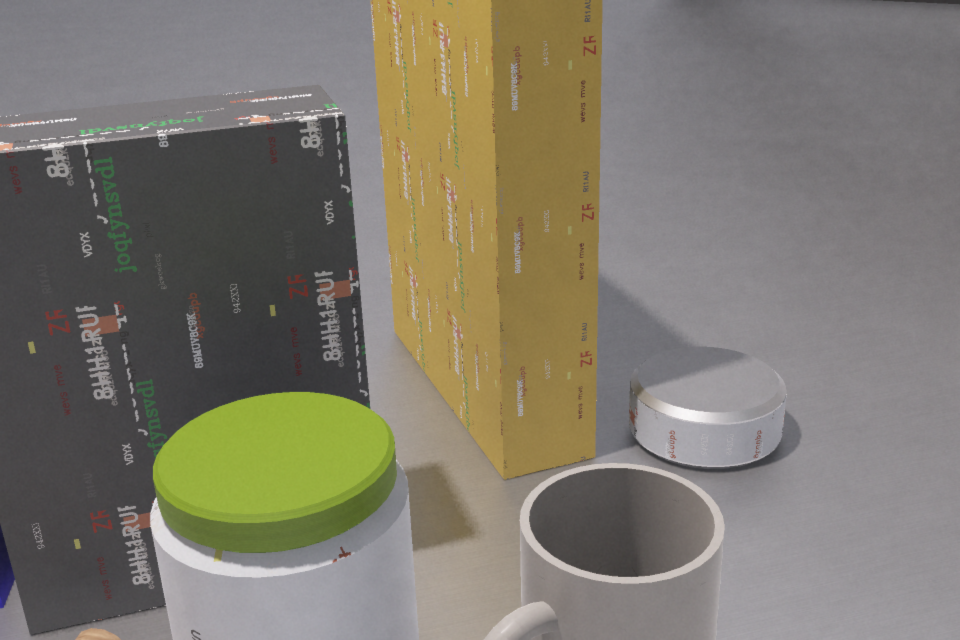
What's the depth of pixel [56, 405] in this frame (centimetres)? -> 43.9 centimetres
What is the distance between the camera and the can at pixel [707, 407] (centimetres)? -> 57.1 centimetres
How long would a straight line from the can at pixel [707, 407] to the box at pixel [156, 313] be (centimetres)? -> 28.8 centimetres
Which is farther away in this picture, the jar at pixel [285, 523] or the box at pixel [156, 313]? -> the box
